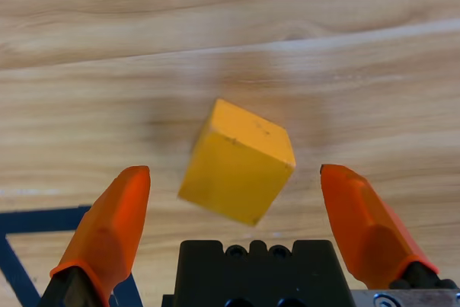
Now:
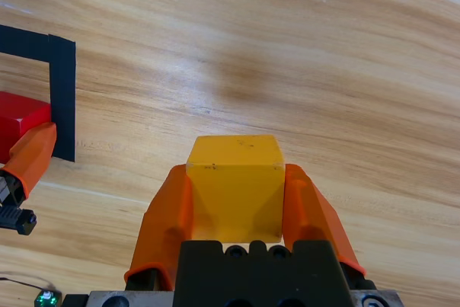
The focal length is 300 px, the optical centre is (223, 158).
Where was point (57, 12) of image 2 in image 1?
[80, 183]
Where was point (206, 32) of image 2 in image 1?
hidden
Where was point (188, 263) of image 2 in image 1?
on the gripper
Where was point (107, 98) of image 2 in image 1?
[160, 247]
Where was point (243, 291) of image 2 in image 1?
on the gripper
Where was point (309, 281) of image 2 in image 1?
on the gripper
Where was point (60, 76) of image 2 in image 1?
hidden
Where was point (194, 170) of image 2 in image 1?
moved
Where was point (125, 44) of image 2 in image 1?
[162, 193]
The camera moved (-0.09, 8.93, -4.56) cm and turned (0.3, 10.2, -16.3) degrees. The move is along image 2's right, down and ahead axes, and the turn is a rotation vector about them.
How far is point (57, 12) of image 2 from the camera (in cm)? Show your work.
Same point in image 1: (80, 183)
Lens distortion: small
With the camera's turn undone = (80, 183) rotated by (-0.3, -10.2, 16.3) degrees = (6, 134)
Shift in y = 134 - 12 = 122 px
Pixels from centre = 134 - 158 = -24 px
Depth = (focal length · move down - pixels from centre · move ahead) / shift = (300 · 8.93 - (-24) · (-4.56)) / 122 = (2679 - 109.44) / 122 = 2569.56 / 122 = 21.1 cm
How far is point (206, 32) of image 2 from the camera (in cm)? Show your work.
Same point in image 1: hidden, so can't triangulate
Depth ≈ 21.1 cm
